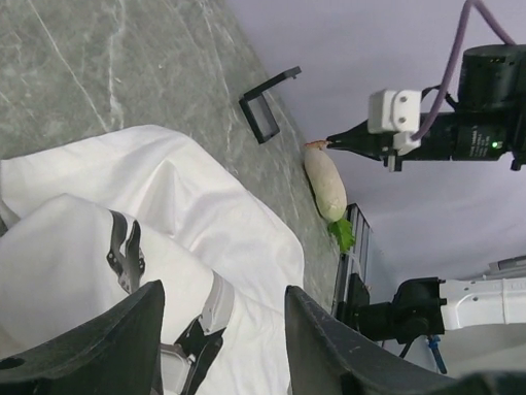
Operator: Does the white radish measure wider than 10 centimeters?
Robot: No
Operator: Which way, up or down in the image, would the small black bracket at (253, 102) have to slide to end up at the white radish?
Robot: Down
